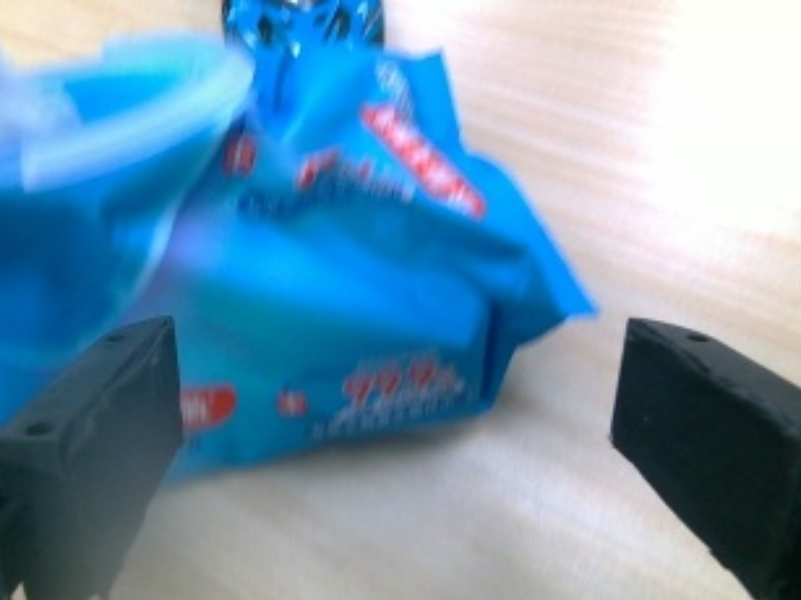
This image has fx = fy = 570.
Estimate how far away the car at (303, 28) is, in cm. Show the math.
True size ≈ 6.2 cm
Edges: (225, 28), (382, 28)
Size in the image = 382 − 225 = 157 px
Depth = focal length × true size / size in the image = 570 × 6.2 / 157 = 22.5 cm
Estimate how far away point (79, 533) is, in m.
0.064
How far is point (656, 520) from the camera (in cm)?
13.9
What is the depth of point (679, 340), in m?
0.082
